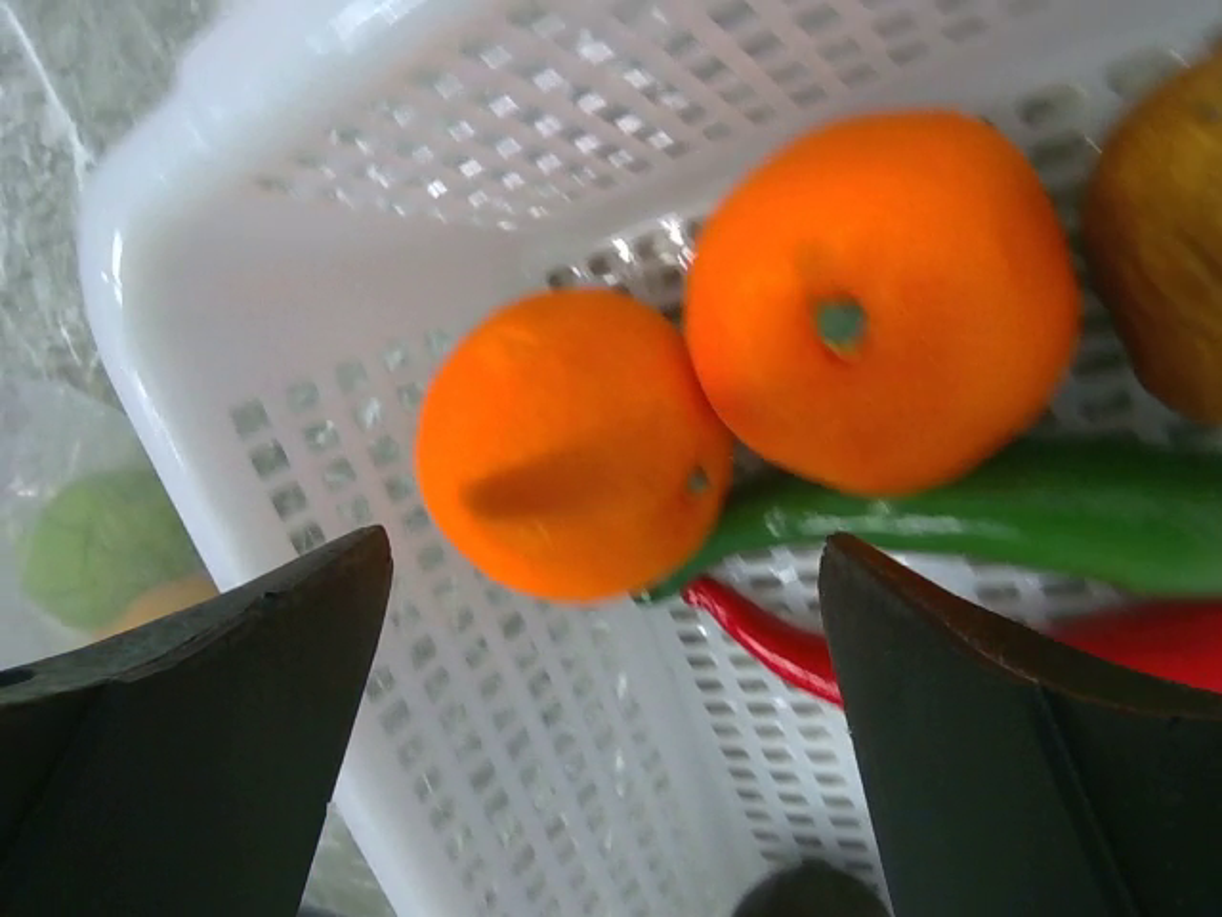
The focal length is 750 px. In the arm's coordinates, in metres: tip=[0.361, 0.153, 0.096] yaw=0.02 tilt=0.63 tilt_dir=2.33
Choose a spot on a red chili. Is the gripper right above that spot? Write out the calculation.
Red chili: pixel (1169, 640)
Going straight down, the gripper lands at: (626, 520)
Error right in the image ≈ 0.108 m
Error up in the image ≈ -0.026 m
Image right, in the arm's axes = (cos(yaw), sin(yaw)) = (cos(0.02), sin(0.02)) = (1.000, 0.020)
Image up, in the arm's axes = (-sin(yaw), cos(yaw)) = (-0.020, 1.000)
Move = error right * image right + error up * image up = 0.108 * (1.000, 0.020) + (-0.026) * (-0.020, 1.000) = (0.109, -0.024) m
Goal = tip + move = (0.361, 0.153) + (0.109, -0.024) = (0.470, 0.129) m
Length of the move = sqrt(0.109^2 + (-0.024)^2) = 0.112 m
Lined up (within 0.02 m)? 0.112 >= 0.02, so no
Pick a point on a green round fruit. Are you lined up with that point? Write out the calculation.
Green round fruit: pixel (107, 539)
Going straight down, the gripper lands at: (626, 520)
Error right in the image ≈ -0.319 m
Error up in the image ≈ -0.115 m
Image right, in the arm's axes = (cos(yaw), sin(yaw)) = (cos(0.02), sin(0.02)) = (1.000, 0.020)
Image up, in the arm's axes = (-sin(yaw), cos(yaw)) = (-0.020, 1.000)
Move = error right * image right + error up * image up = -0.319 * (1.000, 0.020) + (-0.115) * (-0.020, 1.000) = (-0.317, -0.121) m
Goal = tip + move = (0.361, 0.153) + (-0.317, -0.121) = (0.044, 0.032) m
Length of the move = sqrt((-0.317)^2 + (-0.121)^2) = 0.339 m
Lined up (within 0.02 m)? 0.339 >= 0.02, so no
